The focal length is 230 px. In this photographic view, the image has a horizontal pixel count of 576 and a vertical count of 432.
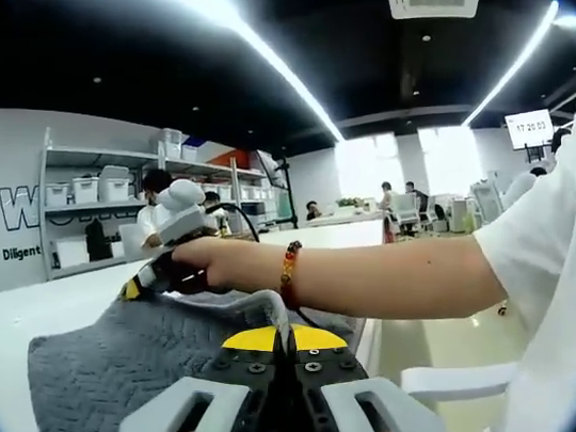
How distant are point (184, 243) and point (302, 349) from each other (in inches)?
8.54

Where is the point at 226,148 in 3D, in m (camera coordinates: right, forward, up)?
(-1.338, 4.690, 1.488)

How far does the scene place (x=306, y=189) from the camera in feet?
20.167

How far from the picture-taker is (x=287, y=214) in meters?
2.204

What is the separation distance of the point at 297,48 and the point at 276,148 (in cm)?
337.9

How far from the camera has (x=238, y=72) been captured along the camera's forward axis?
248.1cm

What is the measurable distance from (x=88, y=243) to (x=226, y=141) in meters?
3.546

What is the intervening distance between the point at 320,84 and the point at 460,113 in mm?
3713

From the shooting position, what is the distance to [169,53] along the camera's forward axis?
172.8 cm

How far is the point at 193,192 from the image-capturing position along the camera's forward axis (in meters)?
0.268

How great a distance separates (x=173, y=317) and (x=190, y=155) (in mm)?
3183

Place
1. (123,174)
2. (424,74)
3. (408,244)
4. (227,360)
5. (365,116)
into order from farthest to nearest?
(365,116), (424,74), (123,174), (408,244), (227,360)

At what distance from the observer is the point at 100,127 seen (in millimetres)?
2075

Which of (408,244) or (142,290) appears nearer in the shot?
(408,244)

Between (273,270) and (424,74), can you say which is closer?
(273,270)

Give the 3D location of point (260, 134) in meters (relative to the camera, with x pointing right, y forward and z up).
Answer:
(-0.583, 4.682, 1.771)

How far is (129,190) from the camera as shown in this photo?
99.64 inches

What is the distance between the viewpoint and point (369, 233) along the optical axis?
0.989m

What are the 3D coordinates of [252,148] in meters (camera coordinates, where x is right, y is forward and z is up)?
(-0.860, 5.287, 1.641)

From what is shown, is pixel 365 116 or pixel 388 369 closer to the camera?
pixel 388 369

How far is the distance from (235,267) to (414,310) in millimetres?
177

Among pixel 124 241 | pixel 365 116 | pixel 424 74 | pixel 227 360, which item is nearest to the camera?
pixel 227 360

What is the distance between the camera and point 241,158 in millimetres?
4933
